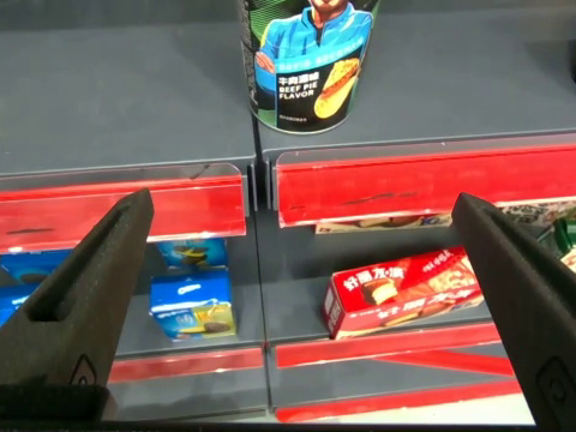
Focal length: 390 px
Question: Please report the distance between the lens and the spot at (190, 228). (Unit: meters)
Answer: roughly 0.237 m

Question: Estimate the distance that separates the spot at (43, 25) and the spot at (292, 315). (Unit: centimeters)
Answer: roughly 46.1 cm

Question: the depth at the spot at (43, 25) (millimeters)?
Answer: roughly 294 mm

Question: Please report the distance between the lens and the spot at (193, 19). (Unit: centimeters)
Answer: roughly 30.4 cm

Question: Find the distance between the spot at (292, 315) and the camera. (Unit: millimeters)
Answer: roughly 590 mm

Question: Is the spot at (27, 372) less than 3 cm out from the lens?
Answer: no

